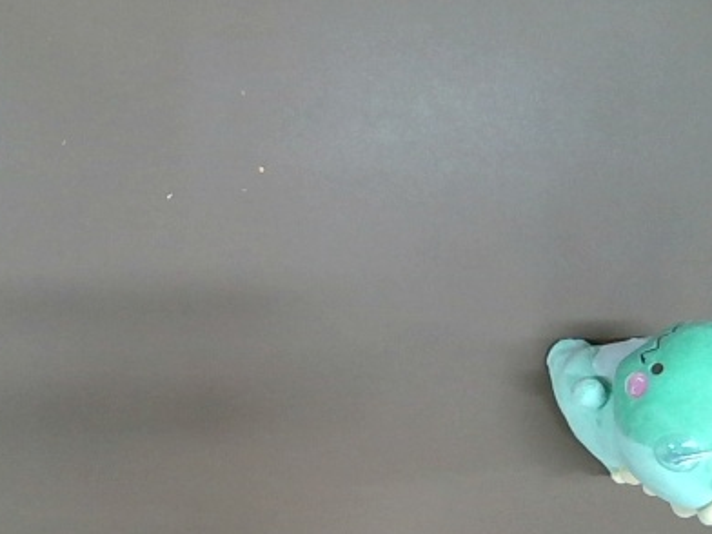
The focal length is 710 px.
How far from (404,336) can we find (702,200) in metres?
0.272

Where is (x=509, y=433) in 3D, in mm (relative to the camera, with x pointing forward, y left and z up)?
(628, -136, -149)

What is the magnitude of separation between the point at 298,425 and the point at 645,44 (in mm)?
427

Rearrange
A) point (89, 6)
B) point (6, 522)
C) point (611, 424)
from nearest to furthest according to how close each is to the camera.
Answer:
point (611, 424)
point (89, 6)
point (6, 522)

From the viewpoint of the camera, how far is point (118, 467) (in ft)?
2.006

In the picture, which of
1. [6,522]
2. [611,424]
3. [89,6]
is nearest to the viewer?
[611,424]

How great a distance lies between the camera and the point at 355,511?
0.629 meters

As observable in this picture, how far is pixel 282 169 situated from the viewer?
1.946 ft

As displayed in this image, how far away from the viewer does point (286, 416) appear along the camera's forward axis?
61.5 centimetres

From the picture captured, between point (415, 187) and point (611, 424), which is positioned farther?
point (415, 187)

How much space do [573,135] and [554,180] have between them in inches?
1.53

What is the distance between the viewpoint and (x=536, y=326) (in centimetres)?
61.9

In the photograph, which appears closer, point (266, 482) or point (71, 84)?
point (71, 84)

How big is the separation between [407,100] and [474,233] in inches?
4.85

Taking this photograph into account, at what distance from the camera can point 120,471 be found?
0.612 meters

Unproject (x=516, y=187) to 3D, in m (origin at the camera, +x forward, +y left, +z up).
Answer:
(0.606, -0.133, 0.065)

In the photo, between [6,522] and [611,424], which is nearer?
[611,424]

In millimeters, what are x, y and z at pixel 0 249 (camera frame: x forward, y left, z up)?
(586, 307, 15)

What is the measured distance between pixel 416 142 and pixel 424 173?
2.6 cm

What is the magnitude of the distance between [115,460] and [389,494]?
251 millimetres

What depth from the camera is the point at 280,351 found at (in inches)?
23.97

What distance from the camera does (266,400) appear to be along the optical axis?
2.010ft

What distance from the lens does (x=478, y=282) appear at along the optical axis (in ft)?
2.008
